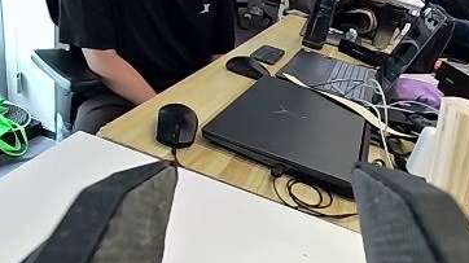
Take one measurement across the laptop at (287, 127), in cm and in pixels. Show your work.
Real span ≈ 24.9 cm
Opposite edges: (232, 103), (365, 161)
Apparent span = √((365 − 232)² + (161 − 103)²) = 145 px
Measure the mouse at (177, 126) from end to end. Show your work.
Real span ≈ 5.7 cm
Opposite edges: (157, 126), (197, 126)
Apparent span = 197 − 157 = 40 px
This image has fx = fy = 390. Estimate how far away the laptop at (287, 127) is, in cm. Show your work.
Distance = focal length × real span / apparent span = 390 × 24.9 / 145 = 67.0 cm
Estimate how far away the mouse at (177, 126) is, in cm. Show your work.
Distance = focal length × real span / apparent span = 390 × 5.7 / 40 = 55.6 cm
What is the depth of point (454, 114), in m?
0.224
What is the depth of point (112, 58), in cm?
96.2
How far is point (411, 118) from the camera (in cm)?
85.5
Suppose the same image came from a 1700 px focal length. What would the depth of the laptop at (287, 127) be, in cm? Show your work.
Distance = focal length × real span / apparent span = 1700 × 24.9 / 145 = 291.9 cm
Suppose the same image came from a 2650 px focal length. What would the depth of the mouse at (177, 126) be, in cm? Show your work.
Distance = focal length × real span / apparent span = 2650 × 5.7 / 40 = 377.6 cm
